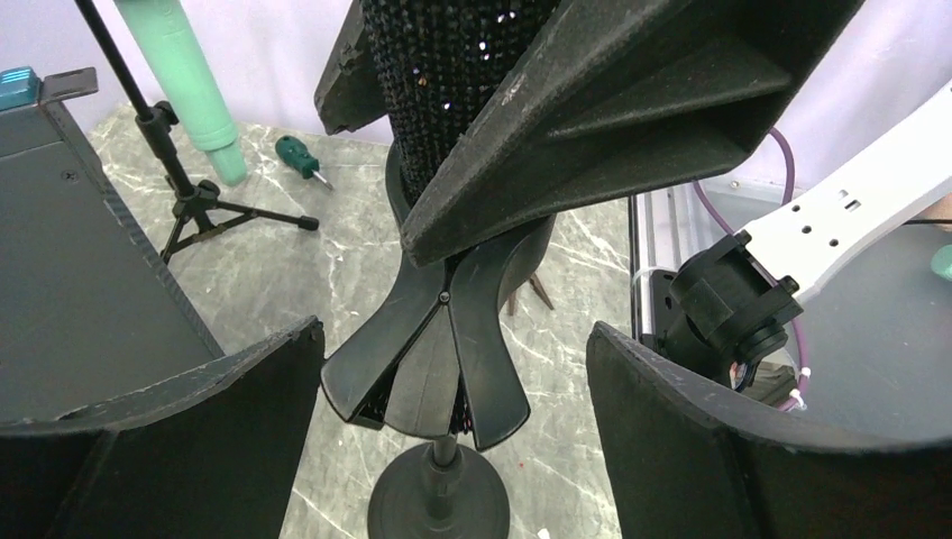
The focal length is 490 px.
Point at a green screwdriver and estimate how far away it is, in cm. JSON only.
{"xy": [292, 152], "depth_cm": 58.8}
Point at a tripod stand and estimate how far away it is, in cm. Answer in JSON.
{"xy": [197, 197], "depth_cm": 47.7}
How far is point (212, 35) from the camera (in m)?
0.607
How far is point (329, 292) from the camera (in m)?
0.499
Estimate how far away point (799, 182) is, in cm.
64.1
